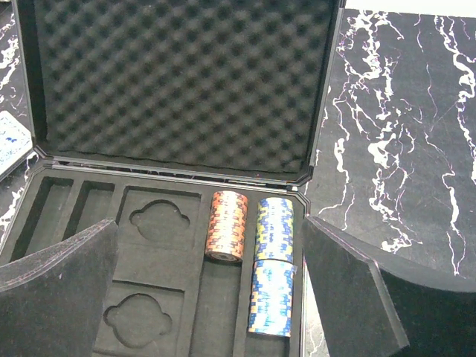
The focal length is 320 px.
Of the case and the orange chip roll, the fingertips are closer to the orange chip roll.
